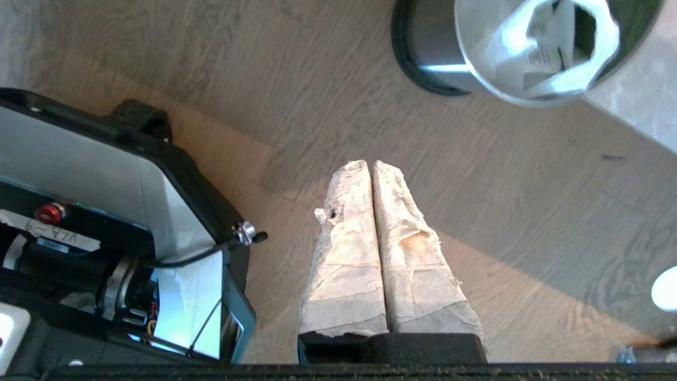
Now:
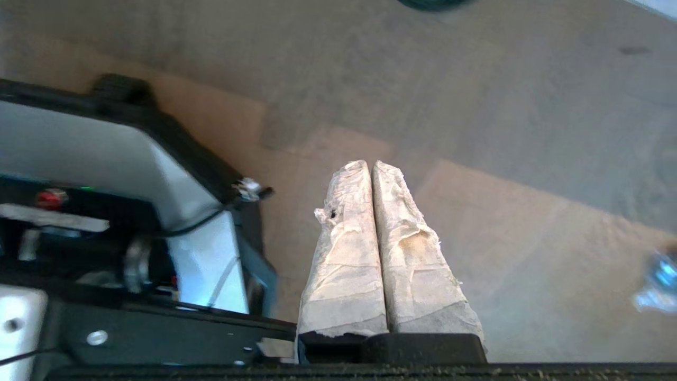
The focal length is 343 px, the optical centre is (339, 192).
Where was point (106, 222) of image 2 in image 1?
[97, 242]
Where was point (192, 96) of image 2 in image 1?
[205, 130]
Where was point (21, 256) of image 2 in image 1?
[5, 263]
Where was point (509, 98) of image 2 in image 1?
[498, 180]
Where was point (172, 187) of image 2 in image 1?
[171, 219]
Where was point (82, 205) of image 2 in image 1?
[79, 223]
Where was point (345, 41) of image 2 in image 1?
[357, 105]
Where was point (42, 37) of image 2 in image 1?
[74, 55]
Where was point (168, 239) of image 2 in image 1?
[156, 269]
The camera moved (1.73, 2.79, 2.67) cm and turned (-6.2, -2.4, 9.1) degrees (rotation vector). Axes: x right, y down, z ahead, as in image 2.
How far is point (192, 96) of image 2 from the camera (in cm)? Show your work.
Match in image 1: (205, 130)
Lens distortion: small
Without the rotation = (205, 130) rotated by (6.2, 2.4, -9.1) degrees = (207, 114)
Shift in y = 114 − 96 = 18 px
Pixels from centre = 114 − 192 = -78 px
Depth = (focal length × move down − pixels from centre × move ahead) / shift = (343 × 2.79 − (-78) × 2.67) / 18 = (956.97 − (-208.26)) / 18 = 1165.23 / 18 = 64.7 cm
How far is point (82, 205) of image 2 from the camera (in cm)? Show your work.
Match in image 1: (79, 223)
Lens distortion: small
Without the rotation = (79, 223) rotated by (6.2, 2.4, -9.1) degrees = (108, 224)
Shift in x = 108 − 82 = 26 px
Pixels from centre = 108 − 339 = -231 px
Depth = (focal length × move right − pixels from centre × move ahead) / shift = (343 × 1.73 − (-231) × 2.67) / 26 = (593.39 − (-616.77)) / 26 = 1210.16 / 26 = 46.5 cm
